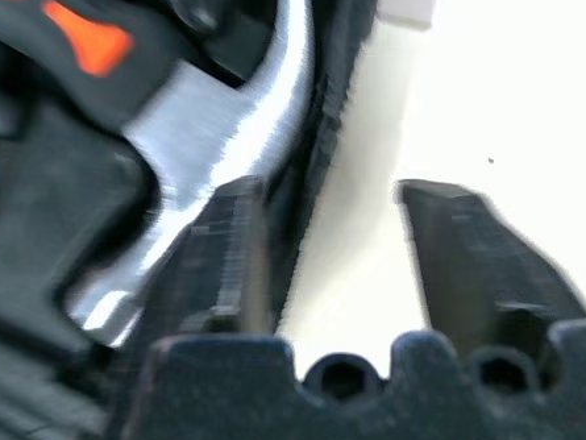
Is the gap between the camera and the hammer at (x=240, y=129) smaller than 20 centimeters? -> Yes.
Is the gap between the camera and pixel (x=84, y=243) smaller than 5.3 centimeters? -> No.
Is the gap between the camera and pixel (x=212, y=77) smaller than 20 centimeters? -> Yes.
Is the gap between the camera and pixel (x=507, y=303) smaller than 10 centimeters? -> Yes.
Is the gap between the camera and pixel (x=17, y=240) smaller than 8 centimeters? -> No.
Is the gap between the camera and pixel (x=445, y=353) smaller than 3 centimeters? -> No.
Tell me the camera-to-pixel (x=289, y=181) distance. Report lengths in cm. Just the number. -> 12.6
